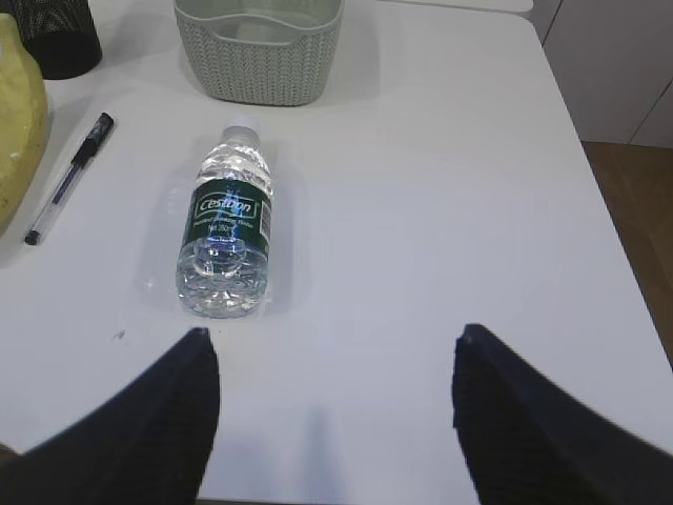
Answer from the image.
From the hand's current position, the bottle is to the left.
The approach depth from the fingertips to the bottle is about 21.1 centimetres.
